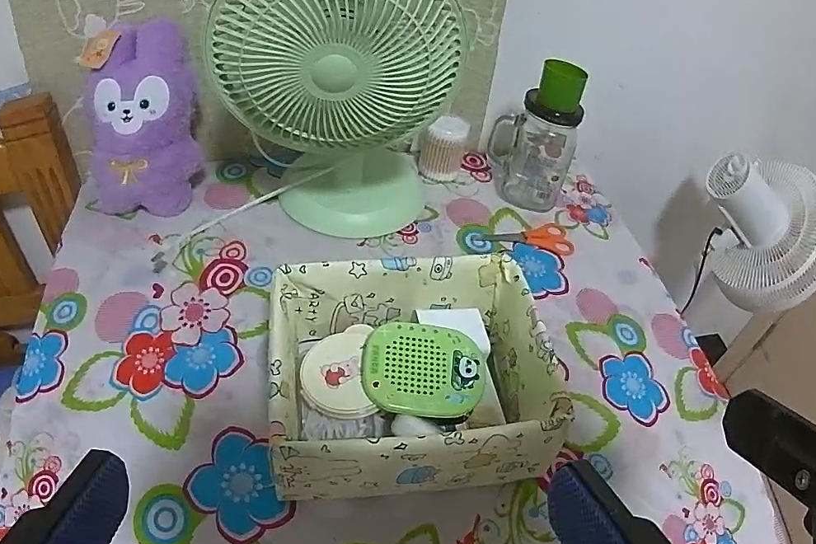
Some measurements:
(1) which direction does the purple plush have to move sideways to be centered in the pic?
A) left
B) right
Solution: B
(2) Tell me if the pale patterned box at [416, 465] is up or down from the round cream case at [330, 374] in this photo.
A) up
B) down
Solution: B
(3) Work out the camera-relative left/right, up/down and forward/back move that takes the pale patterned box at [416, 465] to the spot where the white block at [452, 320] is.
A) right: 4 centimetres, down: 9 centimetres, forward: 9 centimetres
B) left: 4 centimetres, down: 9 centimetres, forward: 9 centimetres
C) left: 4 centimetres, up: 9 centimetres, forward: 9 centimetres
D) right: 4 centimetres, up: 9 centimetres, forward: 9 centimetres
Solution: D
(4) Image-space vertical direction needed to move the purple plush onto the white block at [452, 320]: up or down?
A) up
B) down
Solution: B
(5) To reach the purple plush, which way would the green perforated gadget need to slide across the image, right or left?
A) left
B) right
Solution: A
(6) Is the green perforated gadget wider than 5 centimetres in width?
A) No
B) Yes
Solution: B
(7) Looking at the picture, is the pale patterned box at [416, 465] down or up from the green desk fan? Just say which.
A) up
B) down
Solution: B
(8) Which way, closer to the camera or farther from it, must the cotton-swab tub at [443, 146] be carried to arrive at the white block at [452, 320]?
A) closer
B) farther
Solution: A
